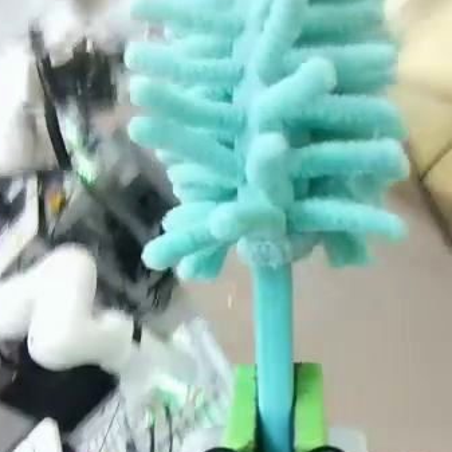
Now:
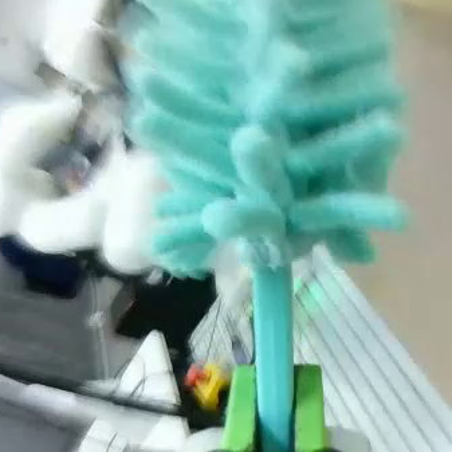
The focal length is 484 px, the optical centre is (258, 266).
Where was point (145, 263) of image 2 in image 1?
[61, 363]
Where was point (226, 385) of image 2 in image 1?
out of view
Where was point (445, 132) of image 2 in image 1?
[366, 293]
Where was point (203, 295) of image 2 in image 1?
[86, 375]
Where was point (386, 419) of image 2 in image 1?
out of view
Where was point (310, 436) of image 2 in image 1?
on the gripper
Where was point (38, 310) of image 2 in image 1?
out of view
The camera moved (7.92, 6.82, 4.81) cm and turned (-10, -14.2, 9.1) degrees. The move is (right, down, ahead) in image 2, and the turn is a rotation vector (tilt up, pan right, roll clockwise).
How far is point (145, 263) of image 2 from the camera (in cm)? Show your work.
Match in image 1: (61, 363)
Lens distortion: too large to triangulate
Depth by eye ~ 85.4 cm
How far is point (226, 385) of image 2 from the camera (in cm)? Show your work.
Match in image 1: out of view, so can't triangulate
Depth by eye ~ 104.1 cm
